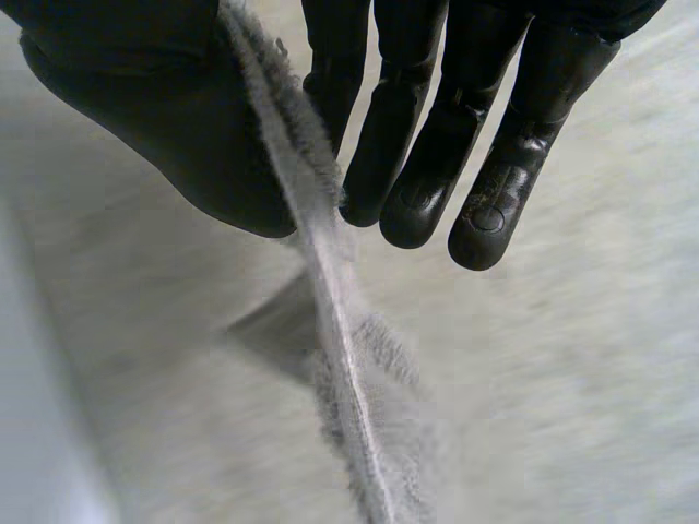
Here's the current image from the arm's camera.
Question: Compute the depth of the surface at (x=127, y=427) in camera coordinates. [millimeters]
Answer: 534 millimeters

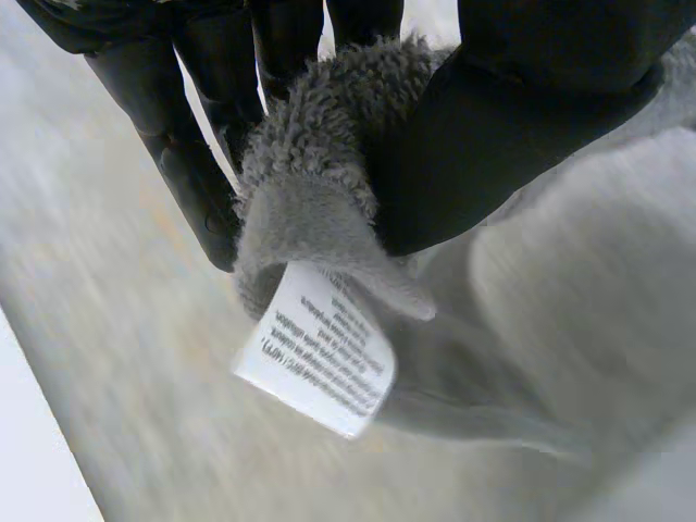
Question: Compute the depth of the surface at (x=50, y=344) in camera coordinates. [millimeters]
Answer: 527 millimeters

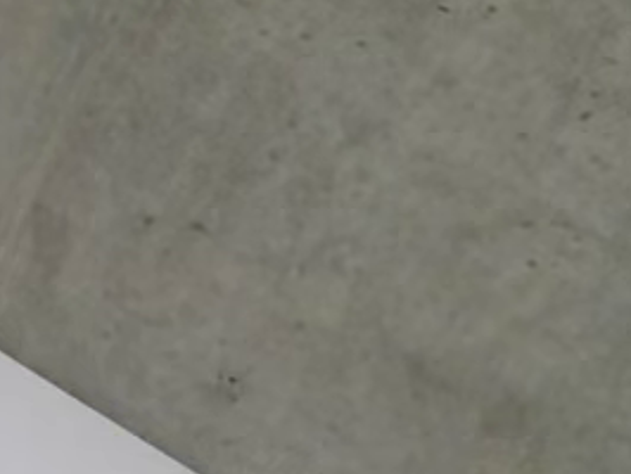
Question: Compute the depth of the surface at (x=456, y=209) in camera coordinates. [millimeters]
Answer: 667 millimeters

